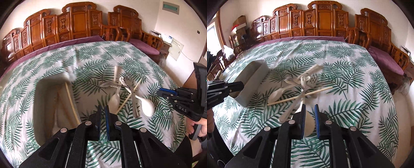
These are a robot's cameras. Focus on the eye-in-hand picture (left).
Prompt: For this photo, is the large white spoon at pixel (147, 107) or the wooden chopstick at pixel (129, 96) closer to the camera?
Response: The large white spoon.

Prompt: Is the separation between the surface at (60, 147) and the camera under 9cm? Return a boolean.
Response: True

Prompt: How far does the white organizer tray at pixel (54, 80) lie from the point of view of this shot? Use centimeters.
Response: 23.2cm.

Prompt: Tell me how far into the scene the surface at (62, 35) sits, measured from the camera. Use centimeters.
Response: 86.7cm.

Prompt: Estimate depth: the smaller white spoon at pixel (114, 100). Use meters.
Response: 0.225m.

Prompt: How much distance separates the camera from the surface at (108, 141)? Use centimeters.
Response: 16.2cm.

